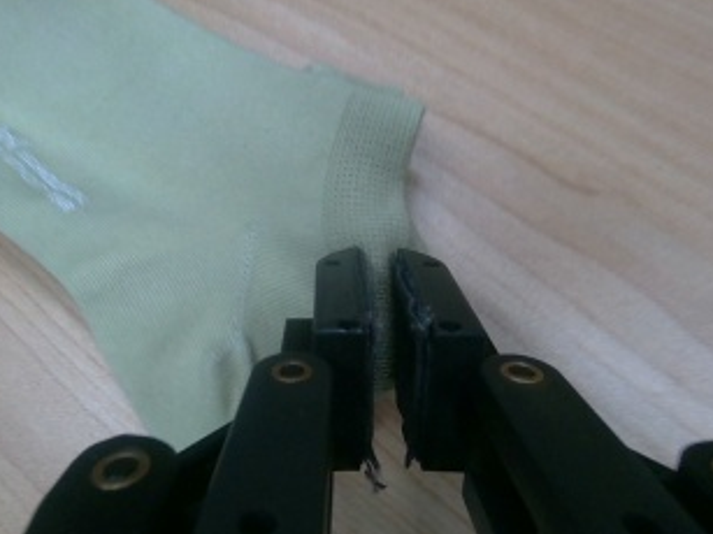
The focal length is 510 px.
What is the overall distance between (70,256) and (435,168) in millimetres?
90

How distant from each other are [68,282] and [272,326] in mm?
46

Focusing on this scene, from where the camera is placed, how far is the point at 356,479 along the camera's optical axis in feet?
0.361

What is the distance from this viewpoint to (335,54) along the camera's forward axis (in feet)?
0.482

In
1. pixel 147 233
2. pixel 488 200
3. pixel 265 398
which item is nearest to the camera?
pixel 265 398

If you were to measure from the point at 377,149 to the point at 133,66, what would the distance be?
2.87 inches

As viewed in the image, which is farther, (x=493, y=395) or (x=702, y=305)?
(x=702, y=305)

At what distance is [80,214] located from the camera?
0.360ft

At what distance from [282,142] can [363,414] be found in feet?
0.207

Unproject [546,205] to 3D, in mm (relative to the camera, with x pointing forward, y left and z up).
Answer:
(131, -48, 16)

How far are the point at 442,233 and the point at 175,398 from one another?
0.243 feet

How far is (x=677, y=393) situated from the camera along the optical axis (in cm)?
11.6

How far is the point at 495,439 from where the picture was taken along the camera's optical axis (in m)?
0.066

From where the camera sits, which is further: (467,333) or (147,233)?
(147,233)

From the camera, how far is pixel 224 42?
128 mm

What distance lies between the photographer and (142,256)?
102 mm

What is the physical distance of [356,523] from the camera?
107 mm

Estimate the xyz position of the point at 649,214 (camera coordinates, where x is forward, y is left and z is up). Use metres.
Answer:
(0.130, -0.073, 0.013)

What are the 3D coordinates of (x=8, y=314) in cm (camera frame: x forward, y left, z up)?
(12.2, 8.9, -1.2)

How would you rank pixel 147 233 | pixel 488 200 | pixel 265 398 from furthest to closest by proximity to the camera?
pixel 488 200 → pixel 147 233 → pixel 265 398

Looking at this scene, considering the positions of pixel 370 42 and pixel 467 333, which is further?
pixel 370 42

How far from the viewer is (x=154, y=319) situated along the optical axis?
9.6cm

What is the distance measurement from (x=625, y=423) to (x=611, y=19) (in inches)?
4.45
